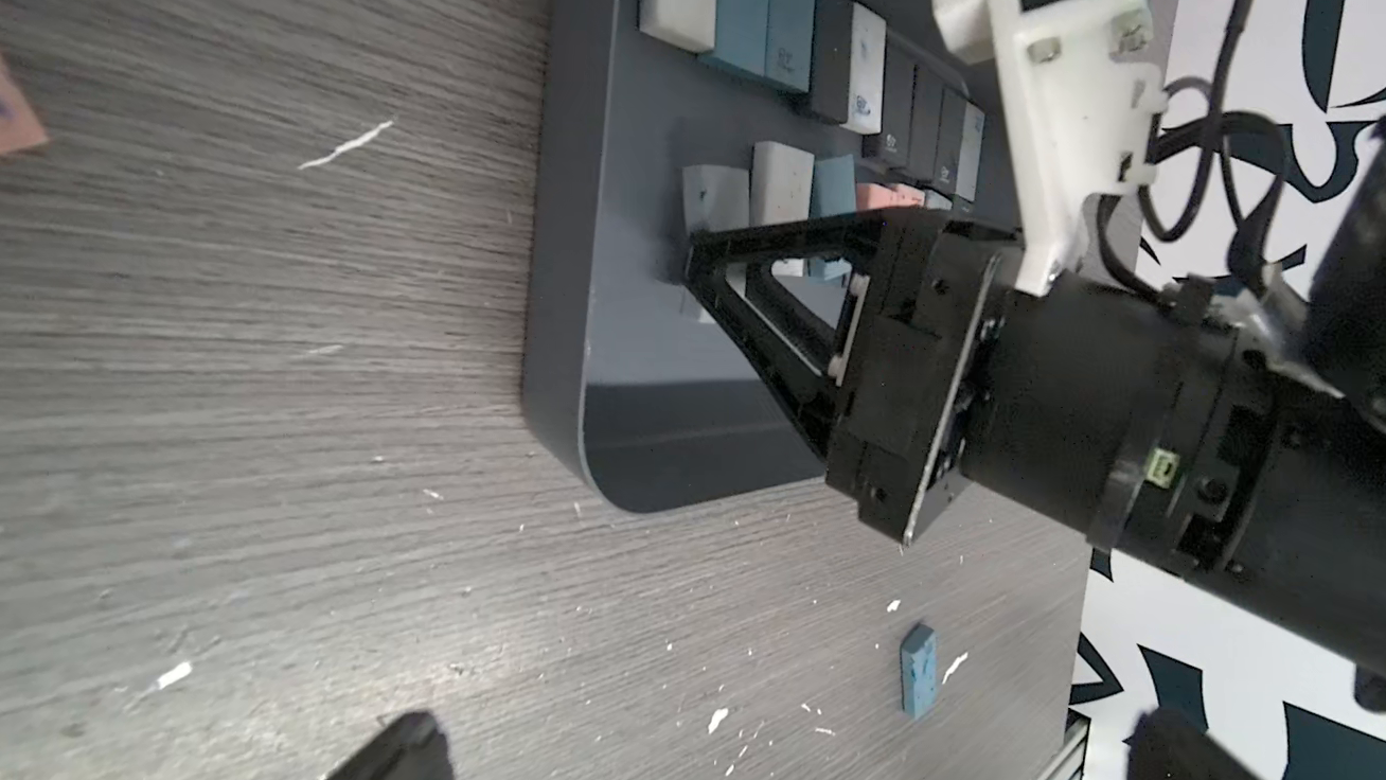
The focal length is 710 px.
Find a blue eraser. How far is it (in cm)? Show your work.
Position in the image: (916, 654)
Opposite edges: (917, 624), (920, 718)
Span in the image = √((920 - 917)² + (718 - 624)²) = 94 px
Actual span ≈ 5.5 cm
Depth = focal length × actual span / span in the image = 710 × 5.5 / 94 = 41.5 cm
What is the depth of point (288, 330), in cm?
16.3
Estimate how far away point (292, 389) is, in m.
0.166
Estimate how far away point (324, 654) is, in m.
0.178
